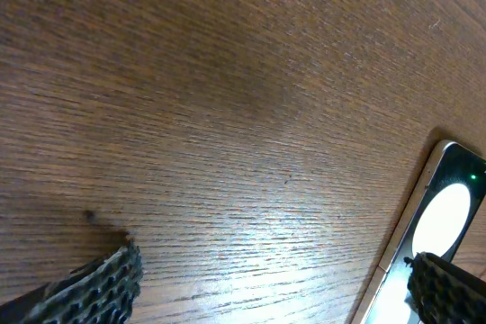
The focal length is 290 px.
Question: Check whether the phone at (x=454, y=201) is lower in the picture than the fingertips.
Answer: no

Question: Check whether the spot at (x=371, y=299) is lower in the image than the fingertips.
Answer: yes

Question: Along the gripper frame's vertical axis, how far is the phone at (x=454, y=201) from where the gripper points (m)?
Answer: down: 0.027 m

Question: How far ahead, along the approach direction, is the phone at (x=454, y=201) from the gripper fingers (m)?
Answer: 0.079 m

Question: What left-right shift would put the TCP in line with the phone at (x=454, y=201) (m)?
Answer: right: 0.107 m

